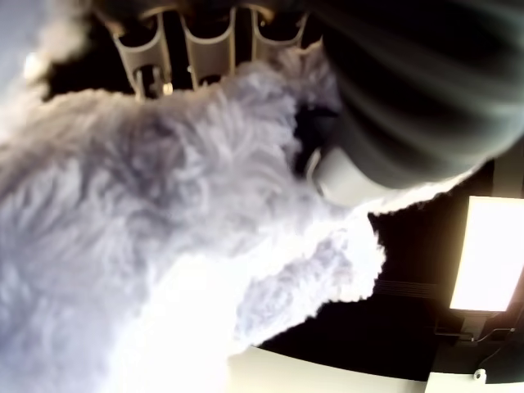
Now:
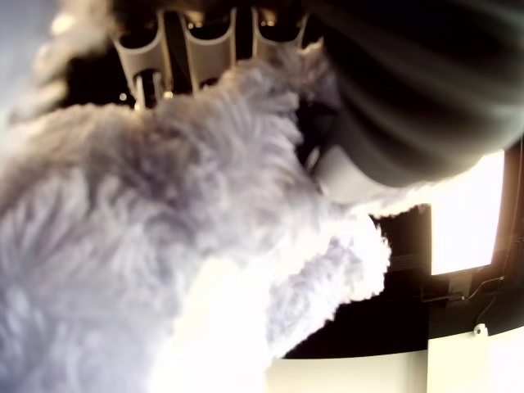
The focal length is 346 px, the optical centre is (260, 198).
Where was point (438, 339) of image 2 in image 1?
[439, 374]
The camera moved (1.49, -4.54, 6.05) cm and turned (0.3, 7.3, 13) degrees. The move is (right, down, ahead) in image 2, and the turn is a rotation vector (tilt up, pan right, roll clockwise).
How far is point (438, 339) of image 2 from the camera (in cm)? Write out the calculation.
Same point in image 1: (439, 374)
Lens distortion: too large to triangulate
Depth by eye ≈ 295.0 cm
